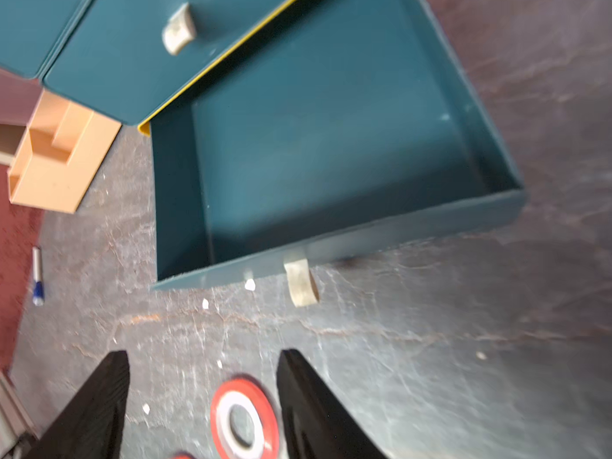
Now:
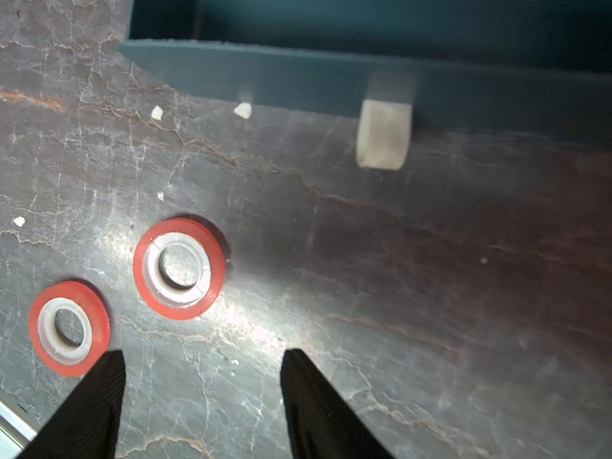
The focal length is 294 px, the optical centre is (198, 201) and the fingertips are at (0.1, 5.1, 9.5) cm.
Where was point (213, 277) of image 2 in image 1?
[266, 429]
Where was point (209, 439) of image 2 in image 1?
out of view
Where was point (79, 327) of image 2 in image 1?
out of view
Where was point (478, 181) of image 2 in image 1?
[428, 282]
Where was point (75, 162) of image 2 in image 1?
[170, 353]
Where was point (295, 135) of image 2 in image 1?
[285, 291]
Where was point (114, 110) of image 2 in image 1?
[184, 311]
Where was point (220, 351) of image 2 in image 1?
out of view
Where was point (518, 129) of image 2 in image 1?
[410, 240]
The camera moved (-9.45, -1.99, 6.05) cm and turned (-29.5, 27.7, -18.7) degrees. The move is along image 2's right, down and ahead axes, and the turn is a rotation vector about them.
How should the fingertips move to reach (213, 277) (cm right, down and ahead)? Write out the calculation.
Same point in image 1: (266, 429)
Lens distortion: small
Without the rotation = (266, 429) rotated by (29.5, -27.7, 18.7) degrees = (78, 236)
Parallax in x = 78 - 213 = -135 px
Pixels from centre = 78 - 198 = -120 px
Depth = (focal length * move right - pixels from centre * move ahead) / parallax = (294 * (-9.45) - (-120) * 6.05) / (-135) = (-2778.3 - (-726)) / (-135) = -2052.3 / (-135) = 15.2 cm
Right of the camera ~ 0.8 cm
Down from the camera ~ 3.7 cm
From the fingertips = (right, down, depth) - fingertips = (0.8, 3.7, 15.2) - (0.1, 5.1, 9.5) = (0.7, -1.4, 5.7) cm
Would the fingertips close on that exact spot? no
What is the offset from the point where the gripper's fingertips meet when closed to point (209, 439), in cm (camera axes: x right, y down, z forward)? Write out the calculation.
Same point in image 1: out of view, so can't triangulate
Depth by eye ~ 17.1 cm
Right of the camera ~ 0.6 cm
Down from the camera ~ 13.0 cm
From the fingertips = (right, down, depth) - fingertips = (0.6, 13.0, 17.1) - (0.1, 5.1, 9.5) = (0.5, 7.9, 7.6) cm
Would the fingertips close on that exact spot? no
